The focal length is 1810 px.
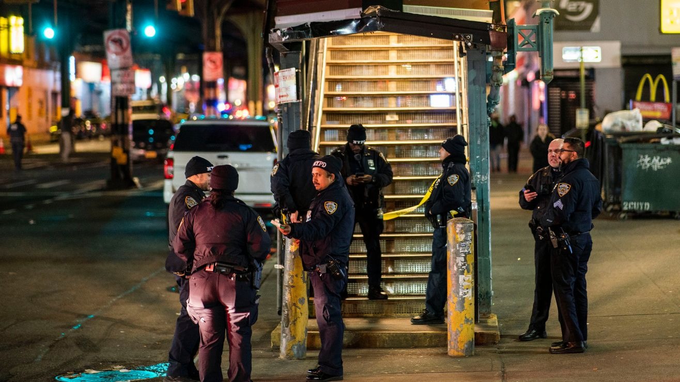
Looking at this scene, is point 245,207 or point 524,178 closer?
point 245,207

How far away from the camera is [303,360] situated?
1559 cm

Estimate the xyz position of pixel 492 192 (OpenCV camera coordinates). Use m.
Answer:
(3.64, 0.04, 43.31)

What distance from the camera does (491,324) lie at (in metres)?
16.9

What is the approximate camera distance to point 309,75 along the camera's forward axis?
966 inches

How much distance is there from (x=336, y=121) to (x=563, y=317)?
8.59 m

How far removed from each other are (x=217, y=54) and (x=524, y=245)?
170 ft

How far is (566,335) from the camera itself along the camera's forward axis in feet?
49.8

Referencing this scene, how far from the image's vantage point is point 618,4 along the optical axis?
197 feet

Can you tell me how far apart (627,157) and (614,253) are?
20.9 ft

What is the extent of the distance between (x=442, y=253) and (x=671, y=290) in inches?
168

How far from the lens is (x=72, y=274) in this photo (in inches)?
959

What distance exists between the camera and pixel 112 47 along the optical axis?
1939 inches

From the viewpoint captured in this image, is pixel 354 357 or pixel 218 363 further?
pixel 354 357

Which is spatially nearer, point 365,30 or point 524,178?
point 365,30

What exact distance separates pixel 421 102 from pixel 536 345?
26.5 feet

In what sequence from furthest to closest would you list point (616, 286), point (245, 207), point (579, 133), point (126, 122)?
point (126, 122) > point (579, 133) > point (616, 286) > point (245, 207)

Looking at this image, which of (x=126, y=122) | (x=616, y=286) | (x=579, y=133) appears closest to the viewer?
(x=616, y=286)

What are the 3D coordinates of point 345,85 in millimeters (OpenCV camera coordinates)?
(80, -1418, 24422)

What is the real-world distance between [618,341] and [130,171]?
35.6 metres

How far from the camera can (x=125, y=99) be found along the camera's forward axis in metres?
49.6

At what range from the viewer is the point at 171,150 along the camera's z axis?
30609 millimetres

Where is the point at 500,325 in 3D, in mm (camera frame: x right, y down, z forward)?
(1571, 1323, 17734)
